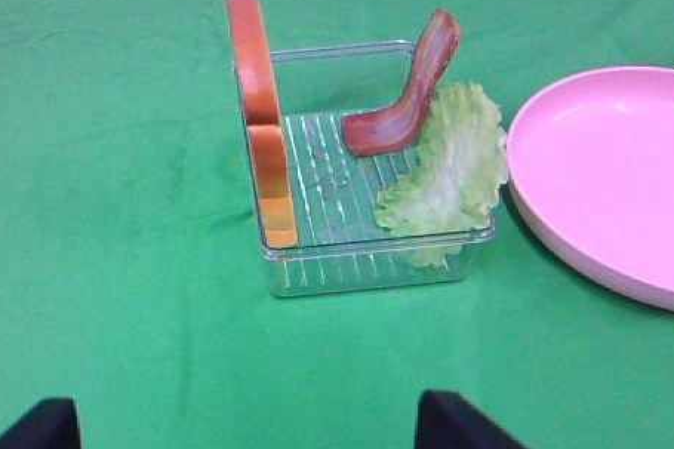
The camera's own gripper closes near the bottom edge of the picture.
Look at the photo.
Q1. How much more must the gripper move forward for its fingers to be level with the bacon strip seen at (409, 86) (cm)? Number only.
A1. 42.6

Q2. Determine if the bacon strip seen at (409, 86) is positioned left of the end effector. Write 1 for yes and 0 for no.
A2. 0

